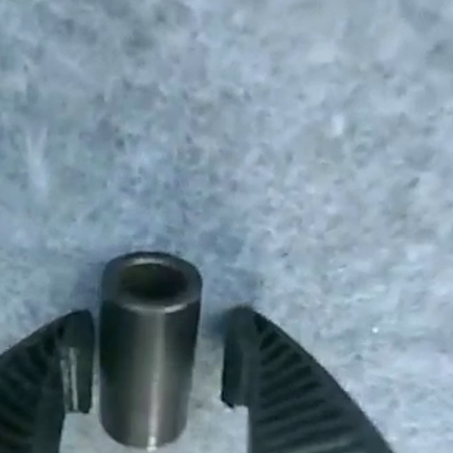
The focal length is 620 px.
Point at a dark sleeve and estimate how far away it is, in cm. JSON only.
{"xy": [148, 346], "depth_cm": 10.6}
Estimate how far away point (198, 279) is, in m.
0.11
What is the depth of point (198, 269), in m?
0.12
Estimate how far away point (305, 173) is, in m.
0.10
